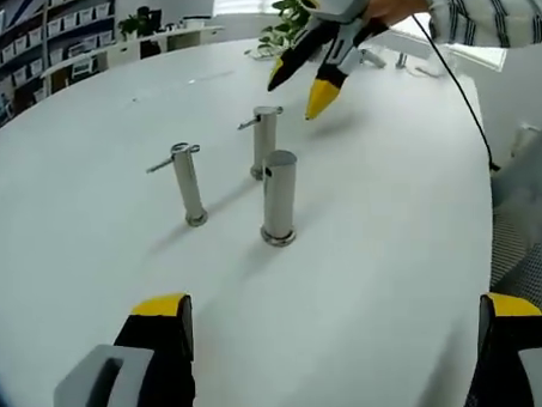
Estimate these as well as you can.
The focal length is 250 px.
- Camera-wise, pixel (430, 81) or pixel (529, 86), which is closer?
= pixel (430, 81)
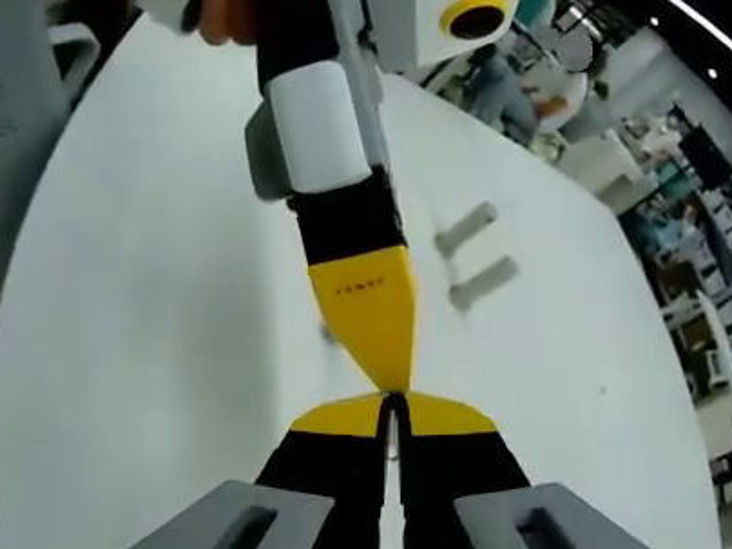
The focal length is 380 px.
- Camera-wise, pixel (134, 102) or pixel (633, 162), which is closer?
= pixel (134, 102)
